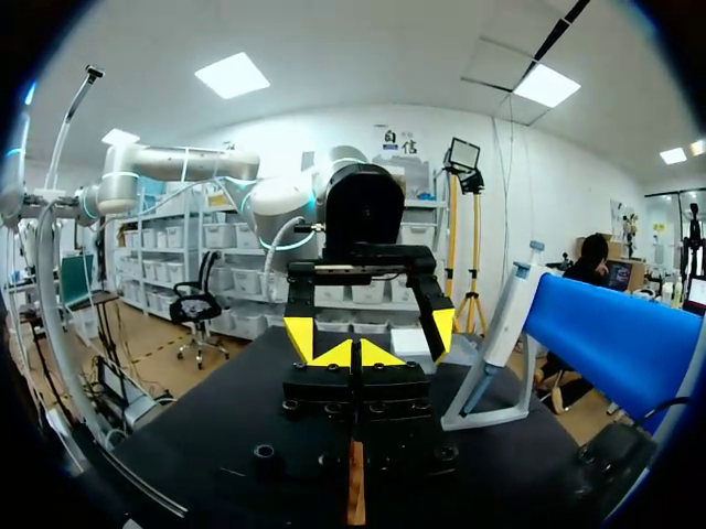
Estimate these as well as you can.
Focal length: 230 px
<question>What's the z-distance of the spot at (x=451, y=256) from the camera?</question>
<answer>1.672 metres</answer>
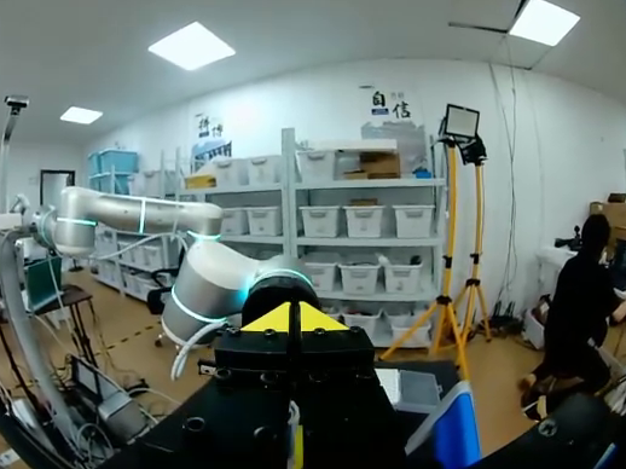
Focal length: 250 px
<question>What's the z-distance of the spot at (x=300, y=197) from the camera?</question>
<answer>2.031 metres</answer>
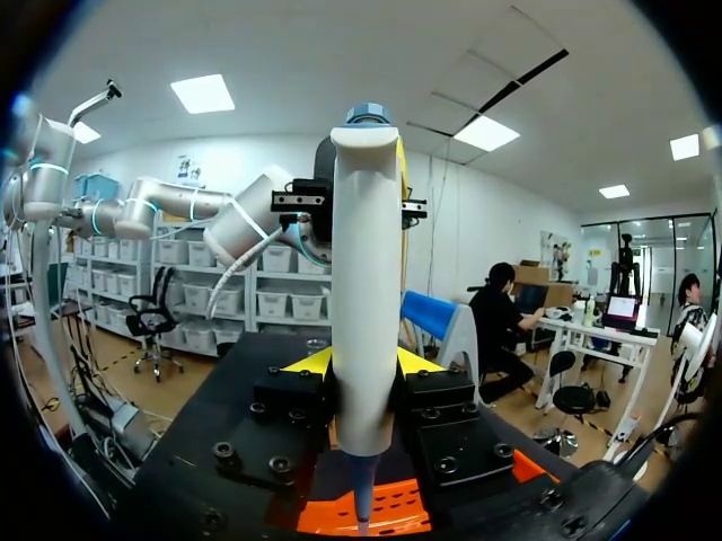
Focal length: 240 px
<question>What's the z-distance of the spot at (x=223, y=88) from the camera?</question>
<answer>1.459 metres</answer>
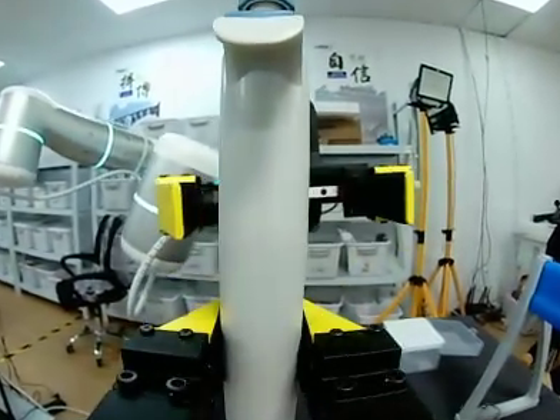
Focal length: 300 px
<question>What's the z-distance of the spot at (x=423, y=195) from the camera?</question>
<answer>1.669 metres</answer>
